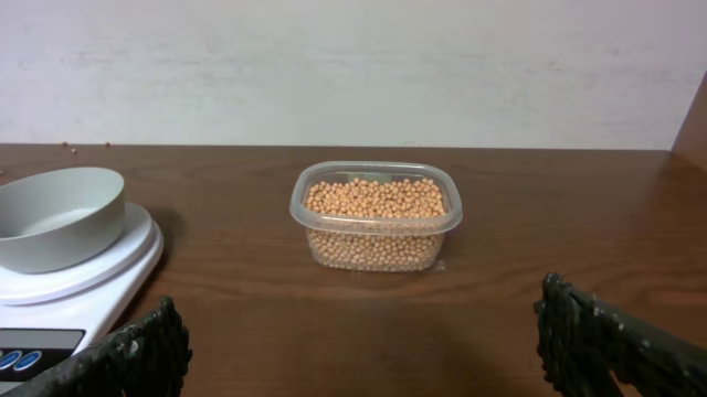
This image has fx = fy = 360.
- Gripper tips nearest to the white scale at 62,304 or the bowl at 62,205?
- The white scale.
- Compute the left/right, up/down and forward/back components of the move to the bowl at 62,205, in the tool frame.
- Left 29.2 cm; down 8.6 cm; forward 24.8 cm.
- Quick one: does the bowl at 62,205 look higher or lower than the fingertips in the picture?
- Higher.
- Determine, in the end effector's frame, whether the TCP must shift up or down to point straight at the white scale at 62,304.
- Down.
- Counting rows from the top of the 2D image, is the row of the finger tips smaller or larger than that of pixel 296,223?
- Larger.
